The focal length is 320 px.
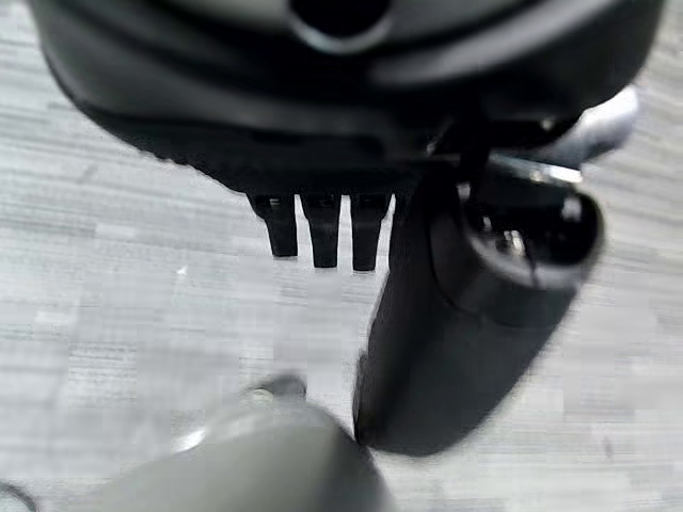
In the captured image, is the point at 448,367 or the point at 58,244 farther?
the point at 58,244

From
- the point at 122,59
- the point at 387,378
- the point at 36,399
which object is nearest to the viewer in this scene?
the point at 122,59

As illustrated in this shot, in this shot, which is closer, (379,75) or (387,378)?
(379,75)

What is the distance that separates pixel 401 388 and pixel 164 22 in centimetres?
7.2

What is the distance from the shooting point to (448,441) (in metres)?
0.08

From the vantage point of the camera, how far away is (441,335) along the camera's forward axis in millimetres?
58

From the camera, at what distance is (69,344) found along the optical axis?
498mm

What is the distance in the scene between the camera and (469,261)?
50 mm

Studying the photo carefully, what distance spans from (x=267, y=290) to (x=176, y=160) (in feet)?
1.72

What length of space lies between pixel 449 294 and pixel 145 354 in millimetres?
595

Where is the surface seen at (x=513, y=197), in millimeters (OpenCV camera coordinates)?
(25, -11, 51)

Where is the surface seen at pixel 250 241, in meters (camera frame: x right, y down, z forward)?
(-0.191, -0.049, 0.579)

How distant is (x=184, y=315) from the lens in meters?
0.54

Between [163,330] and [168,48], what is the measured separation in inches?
22.77

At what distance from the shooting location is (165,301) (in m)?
0.53

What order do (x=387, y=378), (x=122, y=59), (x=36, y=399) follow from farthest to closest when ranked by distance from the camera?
(x=36, y=399)
(x=387, y=378)
(x=122, y=59)

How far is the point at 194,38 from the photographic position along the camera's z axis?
41 mm

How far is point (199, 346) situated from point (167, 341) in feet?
0.16

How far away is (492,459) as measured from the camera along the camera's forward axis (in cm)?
61.0

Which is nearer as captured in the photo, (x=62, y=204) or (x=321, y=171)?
(x=321, y=171)

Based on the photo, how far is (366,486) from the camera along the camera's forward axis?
15.9 centimetres

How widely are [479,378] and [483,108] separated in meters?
0.05

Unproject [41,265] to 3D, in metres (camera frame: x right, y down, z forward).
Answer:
(-0.497, -0.006, 0.505)
